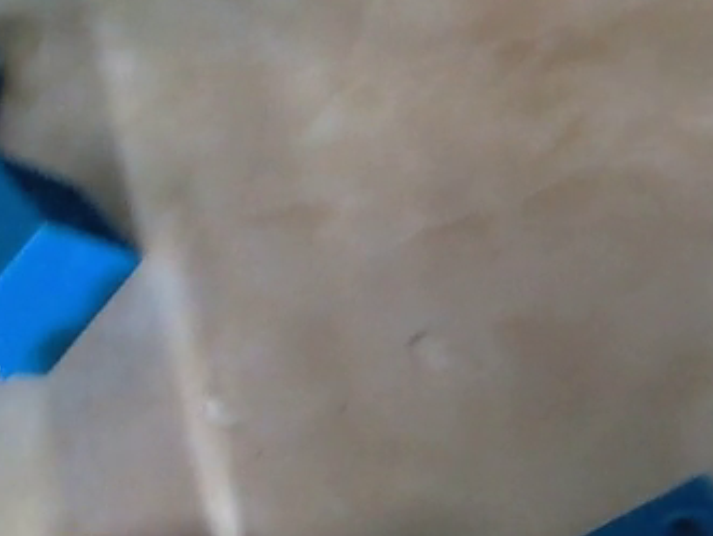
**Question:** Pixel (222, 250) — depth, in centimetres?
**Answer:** about 20.1 centimetres

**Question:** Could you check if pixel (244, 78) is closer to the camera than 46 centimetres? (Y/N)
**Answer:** Y

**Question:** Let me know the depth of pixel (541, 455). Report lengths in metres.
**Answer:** about 0.160 metres

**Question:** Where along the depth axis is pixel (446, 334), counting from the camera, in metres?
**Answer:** about 0.173 metres

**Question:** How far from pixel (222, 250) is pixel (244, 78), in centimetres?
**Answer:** about 4.3 centimetres

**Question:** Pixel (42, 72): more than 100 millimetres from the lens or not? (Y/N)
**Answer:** Y

